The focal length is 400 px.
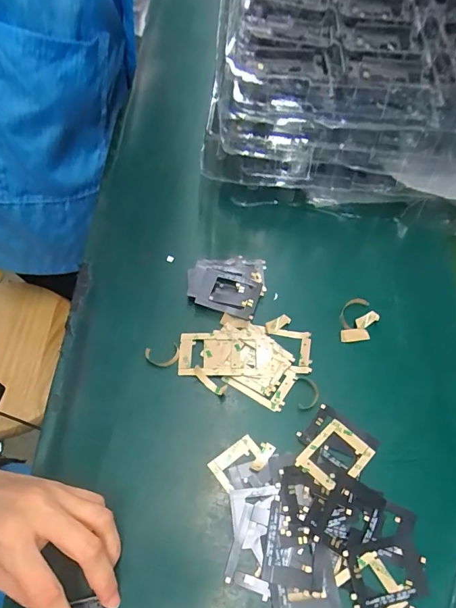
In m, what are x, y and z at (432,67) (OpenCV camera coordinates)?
(0.177, -0.193, 0.402)

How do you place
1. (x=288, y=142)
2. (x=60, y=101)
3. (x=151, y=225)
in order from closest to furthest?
1. (x=288, y=142)
2. (x=151, y=225)
3. (x=60, y=101)

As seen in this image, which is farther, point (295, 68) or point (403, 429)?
point (295, 68)

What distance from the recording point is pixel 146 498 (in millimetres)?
267

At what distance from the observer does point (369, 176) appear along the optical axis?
1.342 ft

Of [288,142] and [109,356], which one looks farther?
[288,142]

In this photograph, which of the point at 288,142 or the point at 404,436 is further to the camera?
the point at 288,142

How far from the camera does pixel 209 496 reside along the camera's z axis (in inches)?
10.50

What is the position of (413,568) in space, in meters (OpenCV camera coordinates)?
(0.127, 0.184, 0.243)

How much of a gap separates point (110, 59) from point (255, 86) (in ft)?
0.806

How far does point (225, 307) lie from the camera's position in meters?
0.361

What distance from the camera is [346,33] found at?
0.431m

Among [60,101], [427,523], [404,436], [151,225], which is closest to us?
[427,523]

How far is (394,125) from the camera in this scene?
14.54 inches

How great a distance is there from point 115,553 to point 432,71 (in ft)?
1.540

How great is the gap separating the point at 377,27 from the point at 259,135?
0.177m

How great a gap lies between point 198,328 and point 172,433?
0.096 meters

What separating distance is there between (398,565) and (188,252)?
317 mm

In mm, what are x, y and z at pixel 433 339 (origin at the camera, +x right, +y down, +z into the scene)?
(182, 39, 358)

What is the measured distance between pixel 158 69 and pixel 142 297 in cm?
34.8

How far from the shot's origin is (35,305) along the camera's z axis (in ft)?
2.305

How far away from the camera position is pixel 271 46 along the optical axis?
40.8cm

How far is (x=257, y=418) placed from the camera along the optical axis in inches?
12.00
